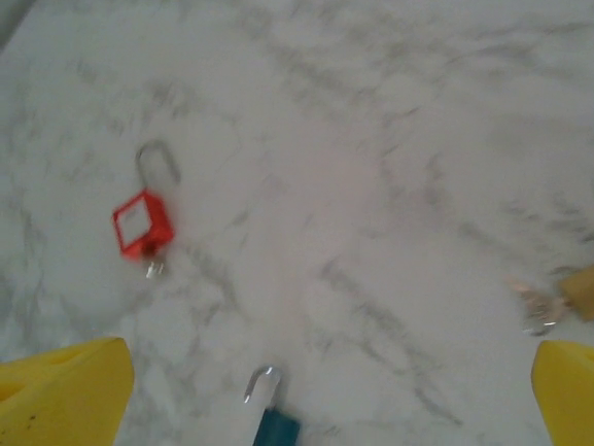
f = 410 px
To push the red padlock near (142, 225) away from the silver hook near (269, 370), which side of the red padlock near (142, 225) does my hand go on, left or right, from the camera's view?
right
Sweeping upward from the bottom border of the picture, would the silver hook near (269, 370) be reached after the red padlock near (142, 225)?
no
If the silver hook near (269, 370) and the red padlock near (142, 225) were swept rightward together in the camera's view, which of the red padlock near (142, 225) or the silver hook near (269, 370) would be at the back, liable to be bumped from behind?
the red padlock
Would the red padlock near (142, 225) have a smaller row number than the silver hook near (269, 370) in an image array where row 0 is the top?
yes
